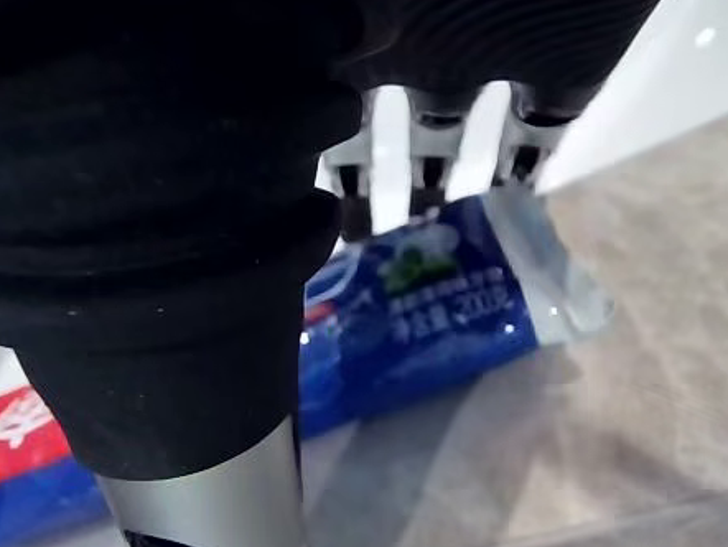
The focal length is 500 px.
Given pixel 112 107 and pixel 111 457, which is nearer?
pixel 112 107

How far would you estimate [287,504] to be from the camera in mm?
77

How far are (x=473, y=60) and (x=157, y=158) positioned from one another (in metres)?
0.054

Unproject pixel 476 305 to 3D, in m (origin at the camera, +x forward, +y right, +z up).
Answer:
(0.134, 0.031, -0.009)

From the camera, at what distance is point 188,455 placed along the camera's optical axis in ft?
0.209

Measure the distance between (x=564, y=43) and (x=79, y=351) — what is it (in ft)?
0.251

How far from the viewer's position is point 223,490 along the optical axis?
0.068 meters

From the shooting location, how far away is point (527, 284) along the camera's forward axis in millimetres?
135

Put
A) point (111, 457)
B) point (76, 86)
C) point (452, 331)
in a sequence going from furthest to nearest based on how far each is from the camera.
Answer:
point (452, 331) → point (111, 457) → point (76, 86)

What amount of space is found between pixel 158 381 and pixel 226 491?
0.020 metres

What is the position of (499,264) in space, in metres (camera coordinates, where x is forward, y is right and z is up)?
(0.137, 0.038, 0.003)

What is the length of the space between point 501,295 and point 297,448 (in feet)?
0.248

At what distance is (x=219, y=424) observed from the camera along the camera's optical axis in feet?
0.207

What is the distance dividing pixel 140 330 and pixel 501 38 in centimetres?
6.2

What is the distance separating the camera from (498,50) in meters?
0.075

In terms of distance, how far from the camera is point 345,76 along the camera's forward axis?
2.95 inches

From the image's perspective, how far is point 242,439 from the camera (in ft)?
0.217

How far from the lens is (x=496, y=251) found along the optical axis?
0.453ft

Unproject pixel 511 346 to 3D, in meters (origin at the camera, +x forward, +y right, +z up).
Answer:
(0.130, 0.039, -0.019)

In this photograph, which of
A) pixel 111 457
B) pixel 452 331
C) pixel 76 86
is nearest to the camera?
pixel 76 86

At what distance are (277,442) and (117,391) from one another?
23mm

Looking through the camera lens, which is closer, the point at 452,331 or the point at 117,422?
the point at 117,422
